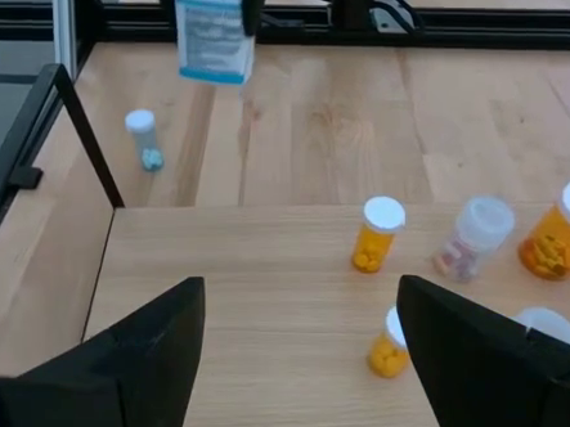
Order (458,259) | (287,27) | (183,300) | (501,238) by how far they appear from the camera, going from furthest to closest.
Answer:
(287,27) → (458,259) → (501,238) → (183,300)

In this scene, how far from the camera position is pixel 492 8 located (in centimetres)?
62.4

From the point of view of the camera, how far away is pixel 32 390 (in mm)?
38

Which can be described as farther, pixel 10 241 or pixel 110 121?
pixel 110 121

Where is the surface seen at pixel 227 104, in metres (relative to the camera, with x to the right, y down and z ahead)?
(-0.071, -0.131, 0.501)

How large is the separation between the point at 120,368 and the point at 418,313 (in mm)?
66

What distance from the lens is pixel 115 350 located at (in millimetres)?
64

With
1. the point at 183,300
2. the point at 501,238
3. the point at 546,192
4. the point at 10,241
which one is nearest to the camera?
the point at 183,300

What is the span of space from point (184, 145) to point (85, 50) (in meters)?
0.244

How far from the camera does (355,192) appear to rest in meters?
0.422

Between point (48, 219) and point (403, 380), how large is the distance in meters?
0.342

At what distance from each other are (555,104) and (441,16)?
0.657 ft

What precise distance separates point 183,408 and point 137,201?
34.7 cm

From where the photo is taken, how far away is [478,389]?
7.5 centimetres

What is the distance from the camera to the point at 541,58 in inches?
22.88

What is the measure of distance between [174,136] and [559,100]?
1.524ft

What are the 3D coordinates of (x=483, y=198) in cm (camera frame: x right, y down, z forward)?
(13.1, -1.0, 28.2)

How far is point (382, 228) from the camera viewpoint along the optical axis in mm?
264

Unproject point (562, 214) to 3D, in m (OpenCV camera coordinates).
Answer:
(0.181, 0.001, 0.280)

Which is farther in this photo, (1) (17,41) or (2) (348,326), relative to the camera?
(1) (17,41)

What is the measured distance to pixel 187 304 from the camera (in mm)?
86

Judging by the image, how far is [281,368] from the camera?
26.8cm

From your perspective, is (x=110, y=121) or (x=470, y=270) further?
(x=110, y=121)
